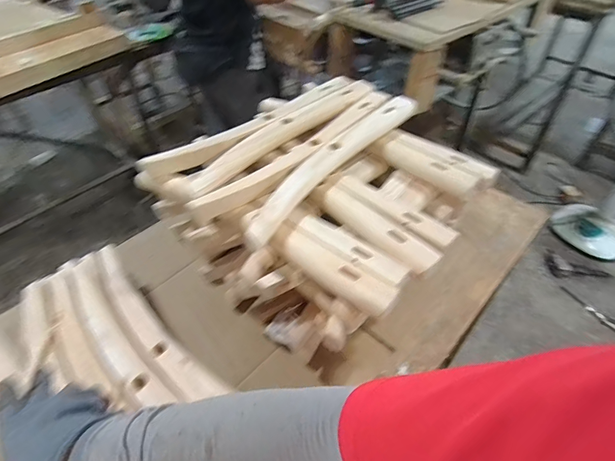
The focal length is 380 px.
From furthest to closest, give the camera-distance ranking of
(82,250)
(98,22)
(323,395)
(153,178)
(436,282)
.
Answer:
(82,250) → (98,22) → (436,282) → (153,178) → (323,395)

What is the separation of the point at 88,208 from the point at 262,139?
1.703 meters

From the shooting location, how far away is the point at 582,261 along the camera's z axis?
5.892 ft

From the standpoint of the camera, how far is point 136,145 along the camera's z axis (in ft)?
7.379

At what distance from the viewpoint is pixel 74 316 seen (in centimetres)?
51.9

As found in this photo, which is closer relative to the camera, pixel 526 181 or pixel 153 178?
pixel 153 178

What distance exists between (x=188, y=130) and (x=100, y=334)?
7.580 feet

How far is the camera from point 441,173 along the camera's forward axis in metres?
0.646

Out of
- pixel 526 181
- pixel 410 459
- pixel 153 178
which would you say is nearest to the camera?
pixel 410 459

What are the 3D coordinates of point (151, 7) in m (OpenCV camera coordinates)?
(-0.770, -1.101, 1.887)

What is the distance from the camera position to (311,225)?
553mm

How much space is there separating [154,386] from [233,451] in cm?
24.2

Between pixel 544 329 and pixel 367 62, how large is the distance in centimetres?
122.2

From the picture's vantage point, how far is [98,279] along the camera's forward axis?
1.952ft

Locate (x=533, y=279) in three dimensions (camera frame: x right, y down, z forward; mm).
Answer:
(1010, 217, 1711)

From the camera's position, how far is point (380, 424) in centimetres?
21.8

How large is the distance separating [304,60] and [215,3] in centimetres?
32.8

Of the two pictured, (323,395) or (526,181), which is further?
(526,181)

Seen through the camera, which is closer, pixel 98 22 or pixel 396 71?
pixel 396 71

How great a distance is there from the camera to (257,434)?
0.260m

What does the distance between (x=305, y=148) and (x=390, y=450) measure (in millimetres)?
499

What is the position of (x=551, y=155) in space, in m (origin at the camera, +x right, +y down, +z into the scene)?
(1.502, -0.460, 2.359)

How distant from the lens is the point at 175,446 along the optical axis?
0.276 meters
